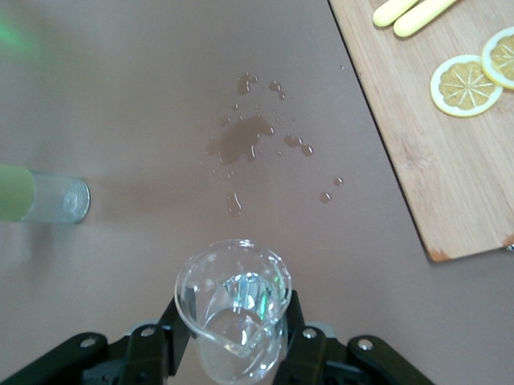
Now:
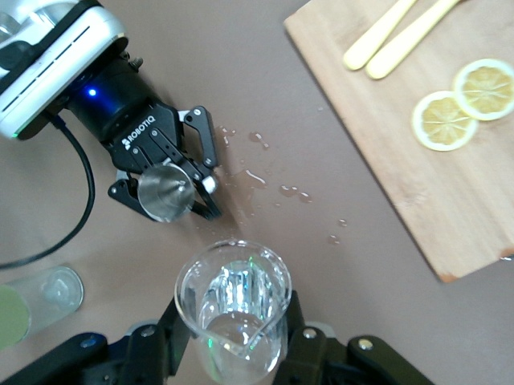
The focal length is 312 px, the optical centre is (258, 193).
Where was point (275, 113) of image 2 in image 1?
[298, 66]
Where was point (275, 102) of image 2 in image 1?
[300, 56]
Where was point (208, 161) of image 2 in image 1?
moved
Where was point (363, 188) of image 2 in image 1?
[368, 148]
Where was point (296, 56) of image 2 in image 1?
[330, 16]
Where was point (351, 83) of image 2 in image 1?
[375, 40]
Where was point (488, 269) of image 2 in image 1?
[491, 259]
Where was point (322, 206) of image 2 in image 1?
[322, 161]
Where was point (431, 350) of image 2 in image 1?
[406, 341]
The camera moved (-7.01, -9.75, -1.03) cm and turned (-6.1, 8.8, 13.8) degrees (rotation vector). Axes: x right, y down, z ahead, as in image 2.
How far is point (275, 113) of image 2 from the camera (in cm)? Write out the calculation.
Same point in image 1: (298, 66)
Lens distortion: small
With the camera's turn undone = (298, 66) rotated by (6.1, -8.8, -13.8) degrees = (214, 25)
Shift in y = 25 - 113 = -88 px
Pixels from centre = 25 - 193 = -168 px
Depth = (focal length * move down - pixels from centre * move ahead) / shift = (312 * (-9.75) - (-168) * (-1.03)) / (-88) = (-3042 - 173.04) / (-88) = -3215.04 / (-88) = 36.5 cm
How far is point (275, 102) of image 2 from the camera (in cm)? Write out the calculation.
Same point in image 1: (300, 56)
Lens distortion: small
With the camera's turn undone = (300, 56) rotated by (6.1, -8.8, -13.8) degrees = (213, 14)
Shift in y = 14 - 102 = -88 px
Pixels from centre = 14 - 193 = -179 px
Depth = (focal length * move down - pixels from centre * move ahead) / shift = (312 * (-9.75) - (-179) * (-1.03)) / (-88) = (-3042 - 184.37) / (-88) = -3226.37 / (-88) = 36.7 cm
